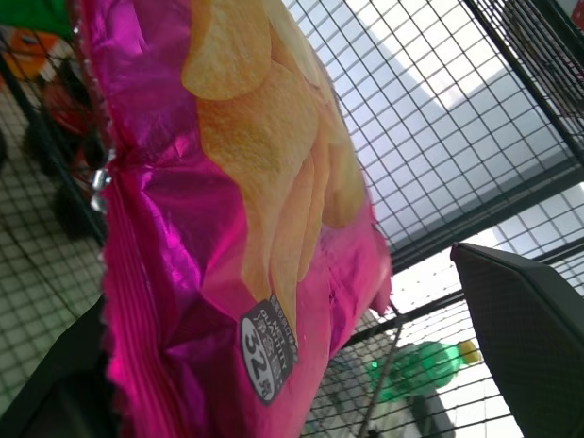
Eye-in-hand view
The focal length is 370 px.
Prompt: distance camera pixel column 570, row 420
(Unit: m)
Response: 0.065

Prompt: What is the depth value of pixel column 479, row 332? (Unit: m)
Response: 0.092

Prompt: Is pixel column 492, row 365 less than 0.2 meters away from where the picture was taken?
Response: yes

